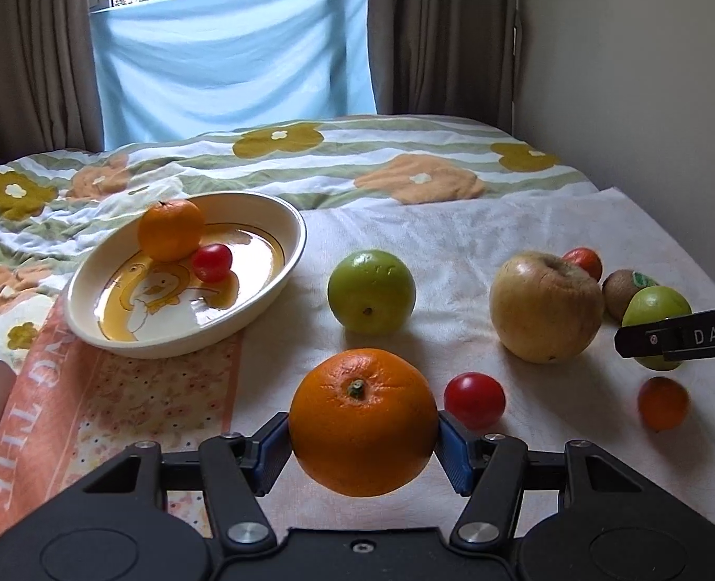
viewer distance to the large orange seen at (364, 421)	11.7 centimetres.
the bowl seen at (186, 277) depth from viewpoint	29.7 centimetres.
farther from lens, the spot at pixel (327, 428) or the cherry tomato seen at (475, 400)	The cherry tomato seen at (475, 400).
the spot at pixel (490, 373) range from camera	22.4 centimetres.
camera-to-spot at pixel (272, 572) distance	4.8 centimetres.
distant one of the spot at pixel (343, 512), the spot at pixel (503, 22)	The spot at pixel (503, 22).
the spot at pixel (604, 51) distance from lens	80.9 centimetres.
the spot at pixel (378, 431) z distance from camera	11.6 centimetres.
